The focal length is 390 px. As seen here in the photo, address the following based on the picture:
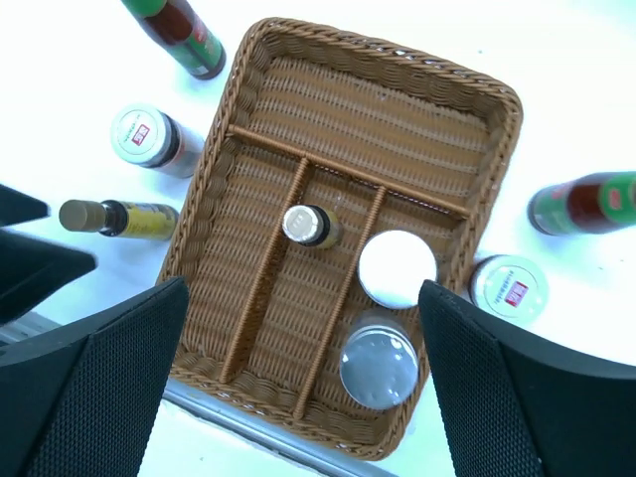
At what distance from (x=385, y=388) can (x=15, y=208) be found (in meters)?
0.334

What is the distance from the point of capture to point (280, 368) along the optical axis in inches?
17.88

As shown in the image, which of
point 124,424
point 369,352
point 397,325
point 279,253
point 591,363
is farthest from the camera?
point 279,253

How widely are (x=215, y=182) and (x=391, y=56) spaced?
8.90 inches

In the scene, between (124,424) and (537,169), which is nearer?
(124,424)

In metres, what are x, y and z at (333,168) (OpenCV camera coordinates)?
(0.015, -0.077, 0.397)

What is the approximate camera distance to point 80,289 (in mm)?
500

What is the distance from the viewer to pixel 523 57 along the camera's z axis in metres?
0.418

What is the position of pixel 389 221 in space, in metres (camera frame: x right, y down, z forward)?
(0.079, -0.026, 0.435)

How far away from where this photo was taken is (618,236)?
0.406 m

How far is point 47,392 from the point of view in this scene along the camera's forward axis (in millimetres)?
74

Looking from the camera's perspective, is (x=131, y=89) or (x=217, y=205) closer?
(x=217, y=205)

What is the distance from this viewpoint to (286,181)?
45.3cm

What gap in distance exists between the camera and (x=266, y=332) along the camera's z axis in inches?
17.99

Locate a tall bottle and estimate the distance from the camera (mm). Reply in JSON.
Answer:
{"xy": [581, 204], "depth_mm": 316}

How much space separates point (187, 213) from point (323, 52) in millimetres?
225

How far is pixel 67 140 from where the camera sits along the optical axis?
1.637ft

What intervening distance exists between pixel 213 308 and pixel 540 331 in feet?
1.211
